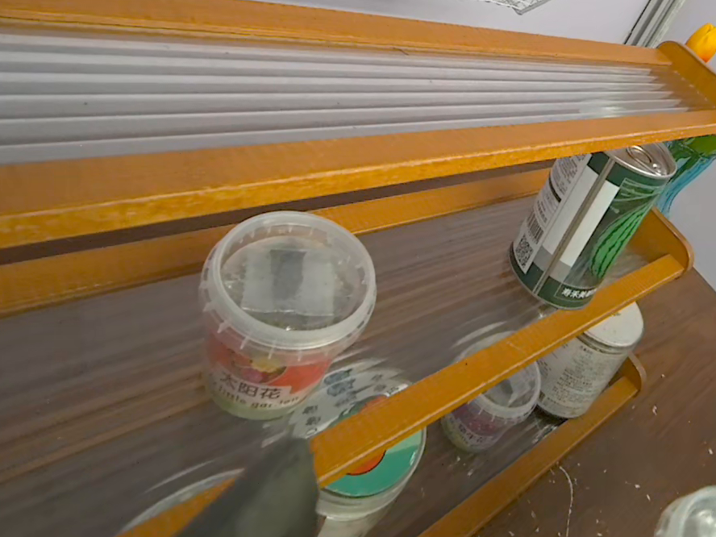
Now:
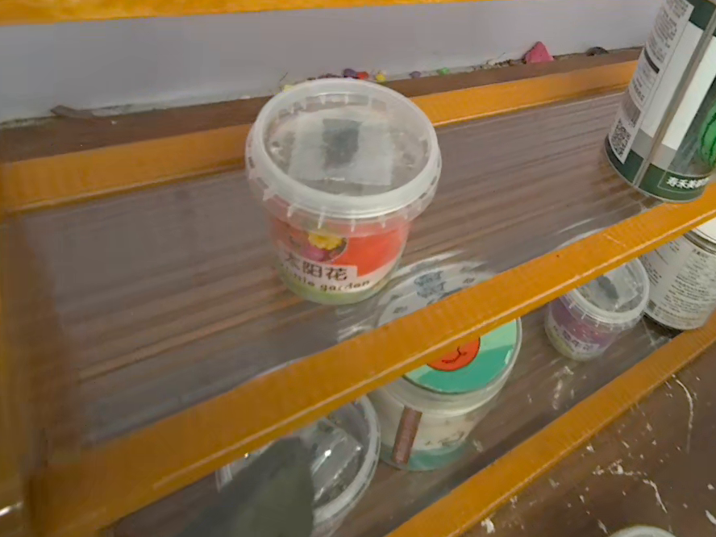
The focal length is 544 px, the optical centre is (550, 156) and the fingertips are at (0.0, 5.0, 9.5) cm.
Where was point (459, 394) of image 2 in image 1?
[366, 497]
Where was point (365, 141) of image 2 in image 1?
[309, 272]
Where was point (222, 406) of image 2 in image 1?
[151, 525]
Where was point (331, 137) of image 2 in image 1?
[279, 269]
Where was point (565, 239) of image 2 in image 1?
[472, 346]
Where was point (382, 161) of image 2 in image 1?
[324, 292]
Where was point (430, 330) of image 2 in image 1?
[352, 441]
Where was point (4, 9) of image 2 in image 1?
[77, 225]
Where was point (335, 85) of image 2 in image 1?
[283, 217]
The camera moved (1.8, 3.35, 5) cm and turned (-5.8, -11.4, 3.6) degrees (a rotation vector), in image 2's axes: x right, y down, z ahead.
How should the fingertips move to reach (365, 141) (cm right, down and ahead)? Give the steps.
Match in image 1: (309, 272)
Lens distortion: small, but non-square pixels can throw off triangulation
Estimated depth ≈ 21.4 cm
Right of the camera = (x - centre x) × depth / focal length = (365 - 550) × 21.4 / 544 = -7.3 cm
Down from the camera = (y - centre y) × depth / focal length = (141 - 156) × 21.4 / 544 = -0.6 cm
From the fingertips = (right, down, depth) - fingertips = (-7.3, -0.6, 21.4) - (0.0, 5.0, 9.5) = (-7.3, -5.6, 11.9) cm
Is that point where the fingertips would close? no
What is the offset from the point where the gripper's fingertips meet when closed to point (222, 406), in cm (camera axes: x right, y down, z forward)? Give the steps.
Match in image 1: (151, 525)
Lens distortion: small
Without the rotation = (151, 525) rotated by (5.8, 11.4, -3.6) degrees = (332, 434)
Shift in x = 332 - 222 = 110 px
Pixels from centre = 332 - 550 = -218 px
Depth = (focal length × move right - pixels from centre × move ahead) / shift = (544 × 1.8 - (-218) × 5) / 110 = (979.2 - (-1090)) / 110 = 2069.2 / 110 = 18.8 cm
Right of the camera ≈ -11.4 cm
Down from the camera ≈ 8.1 cm
From the fingertips = (right, down, depth) - fingertips = (-11.4, 8.1, 18.8) - (0.0, 5.0, 9.5) = (-11.4, 3.1, 9.3) cm
Is that point where the fingertips would close? no
